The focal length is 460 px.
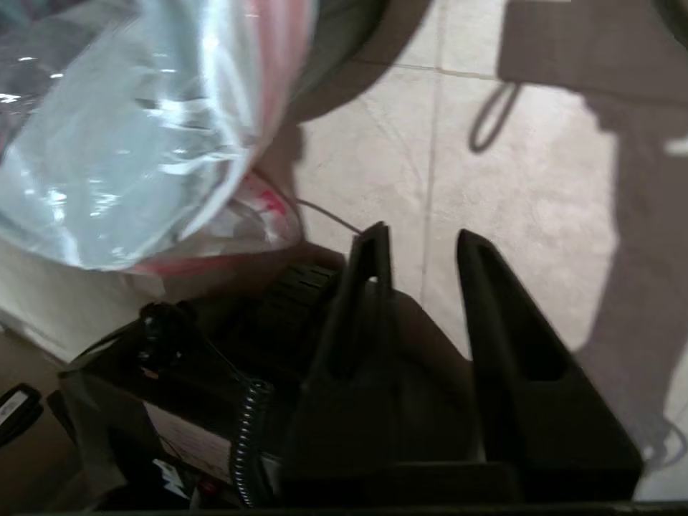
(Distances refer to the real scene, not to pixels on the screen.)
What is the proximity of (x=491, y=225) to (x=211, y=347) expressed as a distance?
293 mm

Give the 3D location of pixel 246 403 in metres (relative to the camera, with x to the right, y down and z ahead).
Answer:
(-0.071, 0.107, 0.348)

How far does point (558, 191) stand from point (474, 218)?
8.5 centimetres

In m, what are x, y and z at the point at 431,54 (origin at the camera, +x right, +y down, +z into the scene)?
(0.074, -0.172, 0.383)

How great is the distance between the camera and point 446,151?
16.76 inches

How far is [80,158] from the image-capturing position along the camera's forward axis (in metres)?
0.214

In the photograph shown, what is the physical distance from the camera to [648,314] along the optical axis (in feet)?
1.402

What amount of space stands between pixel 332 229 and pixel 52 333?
90.2cm

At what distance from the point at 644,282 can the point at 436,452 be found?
0.921ft

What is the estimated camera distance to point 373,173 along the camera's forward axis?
476 mm

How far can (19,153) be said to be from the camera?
23.6 cm

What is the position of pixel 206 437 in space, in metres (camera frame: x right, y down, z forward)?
(-0.114, 0.151, 0.398)

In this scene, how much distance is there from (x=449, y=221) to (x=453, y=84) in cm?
13.7

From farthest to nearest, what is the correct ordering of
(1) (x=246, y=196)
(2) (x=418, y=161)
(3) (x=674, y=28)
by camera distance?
(1) (x=246, y=196), (2) (x=418, y=161), (3) (x=674, y=28)

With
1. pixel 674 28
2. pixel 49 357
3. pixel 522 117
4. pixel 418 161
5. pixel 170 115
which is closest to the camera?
pixel 170 115

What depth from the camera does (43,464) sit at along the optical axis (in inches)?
42.20

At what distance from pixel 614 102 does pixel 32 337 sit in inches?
52.31

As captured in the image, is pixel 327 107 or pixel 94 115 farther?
pixel 327 107

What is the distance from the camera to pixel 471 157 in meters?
0.419

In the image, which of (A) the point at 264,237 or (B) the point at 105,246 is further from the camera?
(A) the point at 264,237

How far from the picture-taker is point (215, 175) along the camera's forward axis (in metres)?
0.194

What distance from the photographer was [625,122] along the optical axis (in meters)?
0.344

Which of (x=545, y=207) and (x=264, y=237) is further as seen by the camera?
(x=264, y=237)
